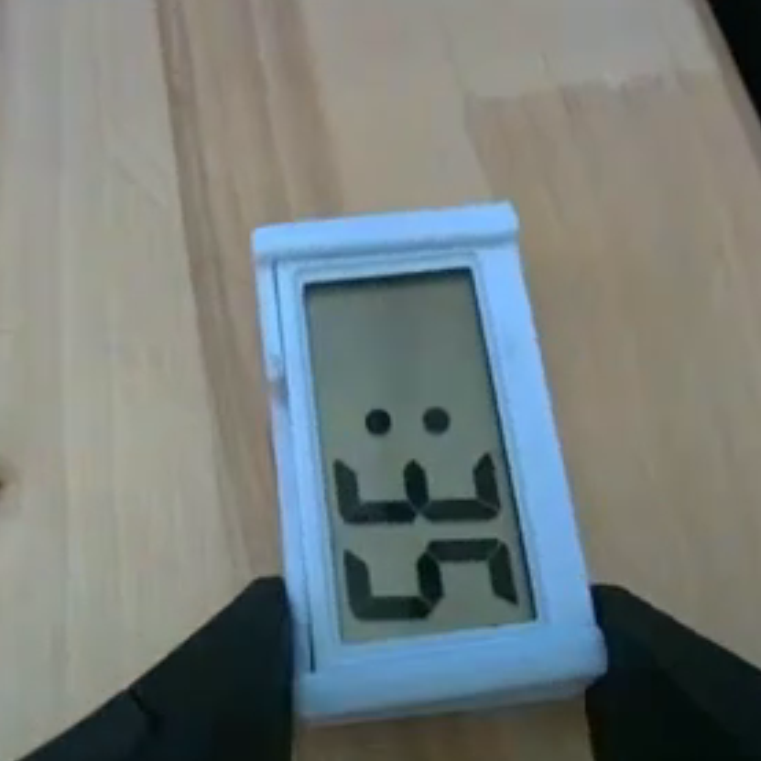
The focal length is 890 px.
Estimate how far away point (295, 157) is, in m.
0.127
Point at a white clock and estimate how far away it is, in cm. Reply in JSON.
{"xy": [432, 545], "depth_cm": 9.6}
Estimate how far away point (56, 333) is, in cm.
11.5
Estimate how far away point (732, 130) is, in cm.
12.9
